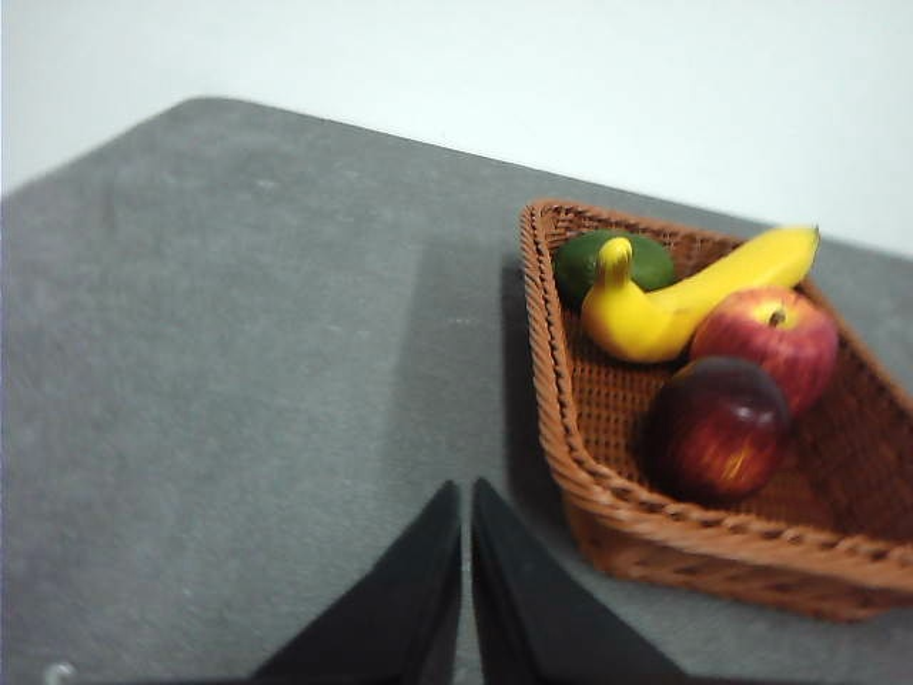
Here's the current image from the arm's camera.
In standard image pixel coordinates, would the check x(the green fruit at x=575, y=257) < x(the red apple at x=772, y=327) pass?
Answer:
yes
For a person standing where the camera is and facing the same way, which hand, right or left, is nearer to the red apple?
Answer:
right
